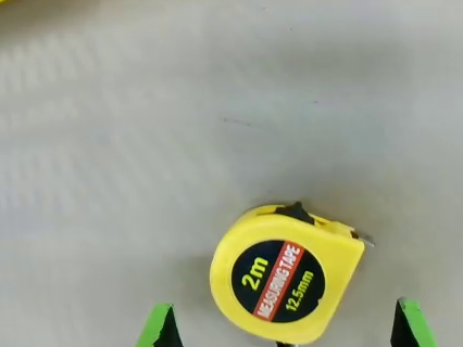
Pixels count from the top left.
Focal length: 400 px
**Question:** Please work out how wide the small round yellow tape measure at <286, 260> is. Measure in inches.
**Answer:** Maybe 2.2 in.

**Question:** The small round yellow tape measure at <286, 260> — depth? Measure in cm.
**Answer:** It's about 15.8 cm away.

